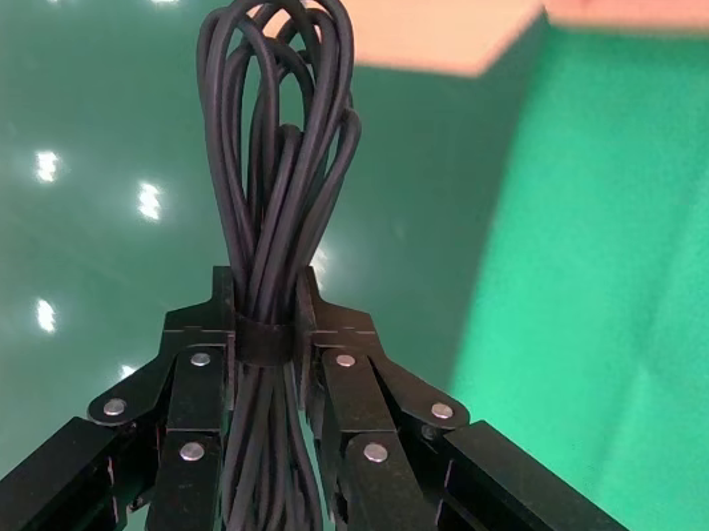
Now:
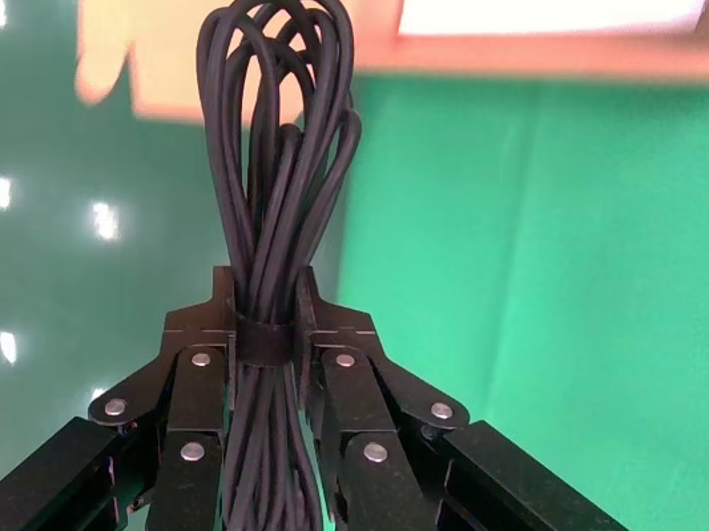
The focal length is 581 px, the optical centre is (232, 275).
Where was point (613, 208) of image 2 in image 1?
out of view
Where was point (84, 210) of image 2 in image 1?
hidden
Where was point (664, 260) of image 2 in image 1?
out of view
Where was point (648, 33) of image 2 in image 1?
out of view
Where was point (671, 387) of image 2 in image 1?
out of view
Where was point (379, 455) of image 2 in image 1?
on the gripper
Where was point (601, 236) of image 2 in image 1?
out of view
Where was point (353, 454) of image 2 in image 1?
on the gripper
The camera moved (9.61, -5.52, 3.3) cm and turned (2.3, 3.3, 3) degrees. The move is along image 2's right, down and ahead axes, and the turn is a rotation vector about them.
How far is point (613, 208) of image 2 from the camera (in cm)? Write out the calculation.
Same point in image 1: out of view, so can't triangulate
Depth by eye ~ 29.2 cm
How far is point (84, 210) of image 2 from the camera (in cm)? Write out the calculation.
Same point in image 1: hidden, so can't triangulate
Depth by eye ~ 58.2 cm
